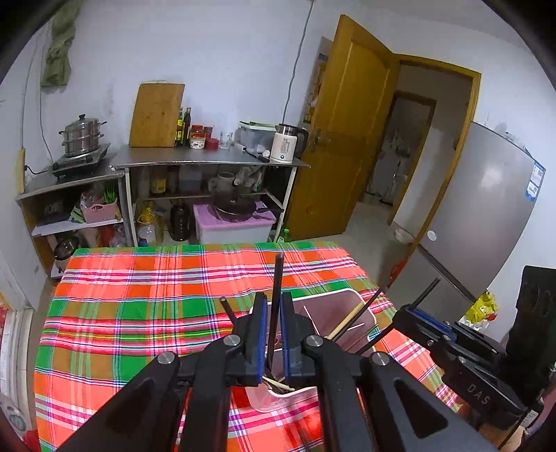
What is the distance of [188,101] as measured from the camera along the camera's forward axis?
111.5 centimetres

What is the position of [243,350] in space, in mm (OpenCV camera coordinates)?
(-13, 43, 78)

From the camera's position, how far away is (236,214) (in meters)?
1.35

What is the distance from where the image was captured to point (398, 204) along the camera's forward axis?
8.897 ft

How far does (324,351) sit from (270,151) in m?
1.42

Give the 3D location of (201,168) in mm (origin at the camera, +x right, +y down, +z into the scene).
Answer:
(-523, -528, 1383)

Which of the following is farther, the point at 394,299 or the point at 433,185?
the point at 433,185

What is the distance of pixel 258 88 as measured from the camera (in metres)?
1.27

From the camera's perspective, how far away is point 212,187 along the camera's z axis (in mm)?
1452

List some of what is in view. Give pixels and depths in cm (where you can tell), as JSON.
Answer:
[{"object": "black chopstick", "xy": [277, 278]}, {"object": "pale pink bin", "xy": [331, 309], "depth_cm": 27.5}, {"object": "grey fridge", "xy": [487, 216]}, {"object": "yellow door", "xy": [348, 139], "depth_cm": 150.0}, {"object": "plaid tablecloth", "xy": [156, 313], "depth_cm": 30.7}]

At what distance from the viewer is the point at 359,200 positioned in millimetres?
3337

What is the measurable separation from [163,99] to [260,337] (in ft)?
4.91

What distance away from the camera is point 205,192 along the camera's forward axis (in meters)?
1.44

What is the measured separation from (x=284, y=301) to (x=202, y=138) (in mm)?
1411

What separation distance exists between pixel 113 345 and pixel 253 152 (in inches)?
52.64

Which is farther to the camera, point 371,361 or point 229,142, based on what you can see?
point 229,142

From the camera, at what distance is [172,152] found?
108.4cm

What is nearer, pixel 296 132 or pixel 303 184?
pixel 296 132
